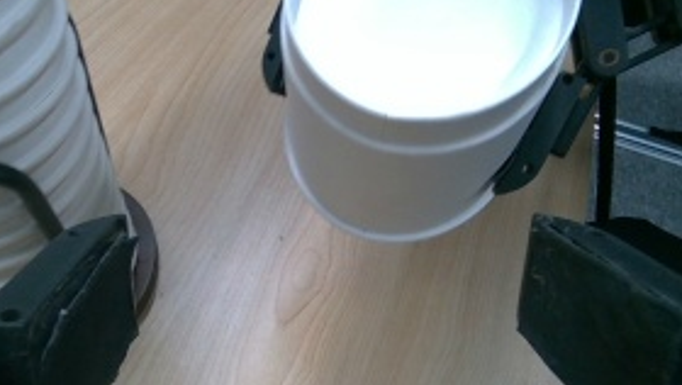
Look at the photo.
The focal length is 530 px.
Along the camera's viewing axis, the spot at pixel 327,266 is 270 mm out.
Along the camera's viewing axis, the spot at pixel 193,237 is 268 mm out.
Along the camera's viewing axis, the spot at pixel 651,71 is 1428 mm out.
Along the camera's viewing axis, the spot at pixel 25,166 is 141 mm out.
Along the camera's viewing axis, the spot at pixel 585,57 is 159 mm out.
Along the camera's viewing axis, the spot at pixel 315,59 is 125 mm out.
